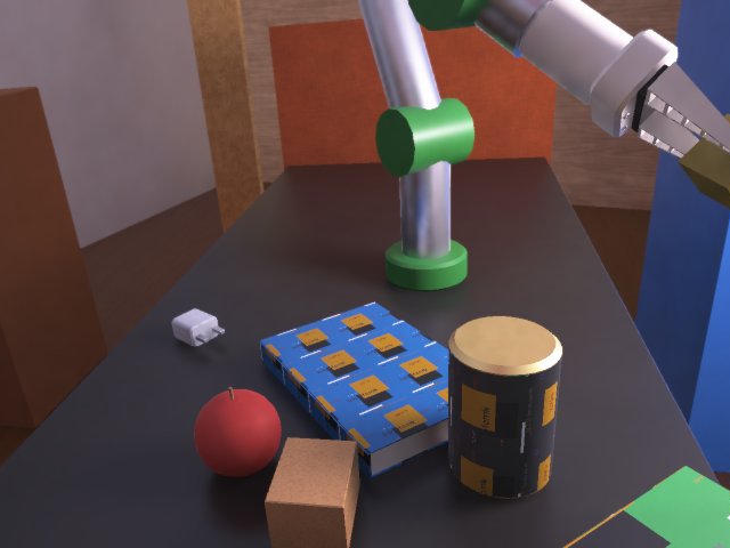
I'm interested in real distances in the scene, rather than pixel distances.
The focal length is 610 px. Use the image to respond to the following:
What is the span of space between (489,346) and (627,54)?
21.3cm

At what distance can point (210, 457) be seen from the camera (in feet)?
1.437

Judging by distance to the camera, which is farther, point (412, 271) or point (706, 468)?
point (412, 271)

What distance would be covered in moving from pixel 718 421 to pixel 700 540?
1230 millimetres

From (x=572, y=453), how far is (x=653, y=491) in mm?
138

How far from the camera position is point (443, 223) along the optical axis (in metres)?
0.733

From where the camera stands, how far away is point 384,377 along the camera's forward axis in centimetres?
53.7

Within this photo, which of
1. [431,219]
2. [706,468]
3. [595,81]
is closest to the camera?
[595,81]

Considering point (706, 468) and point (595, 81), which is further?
point (706, 468)

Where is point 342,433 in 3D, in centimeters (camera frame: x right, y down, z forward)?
(-1.8, 12.6, 47.9)

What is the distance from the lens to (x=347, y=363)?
56.0 centimetres

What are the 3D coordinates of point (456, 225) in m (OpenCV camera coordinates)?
(0.140, -0.074, 0.947)

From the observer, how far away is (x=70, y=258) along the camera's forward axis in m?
1.810

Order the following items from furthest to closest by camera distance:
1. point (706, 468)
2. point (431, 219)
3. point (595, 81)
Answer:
1. point (431, 219)
2. point (706, 468)
3. point (595, 81)

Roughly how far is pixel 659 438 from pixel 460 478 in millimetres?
165

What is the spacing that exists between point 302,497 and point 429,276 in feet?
1.275

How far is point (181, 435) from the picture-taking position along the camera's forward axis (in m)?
0.513

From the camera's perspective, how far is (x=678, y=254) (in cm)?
145.4

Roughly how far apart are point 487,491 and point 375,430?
0.092 m

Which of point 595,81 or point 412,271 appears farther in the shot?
point 412,271

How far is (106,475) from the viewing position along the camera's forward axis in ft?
1.544

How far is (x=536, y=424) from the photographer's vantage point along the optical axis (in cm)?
40.9

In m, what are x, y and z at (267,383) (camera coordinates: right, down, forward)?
(-0.094, 0.105, 0.580)
